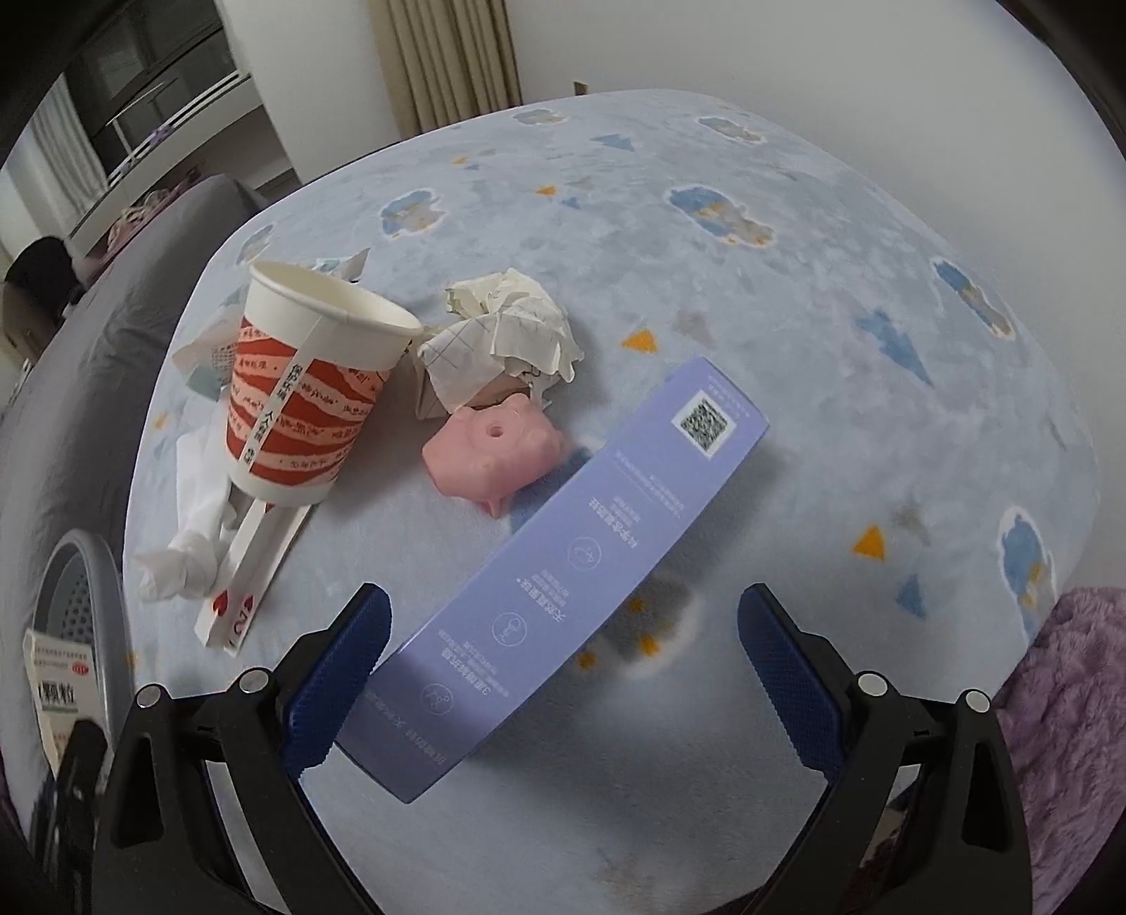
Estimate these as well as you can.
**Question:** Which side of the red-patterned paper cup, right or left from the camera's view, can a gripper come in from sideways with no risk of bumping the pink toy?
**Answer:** left

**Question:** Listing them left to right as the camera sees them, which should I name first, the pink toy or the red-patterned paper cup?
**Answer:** the red-patterned paper cup

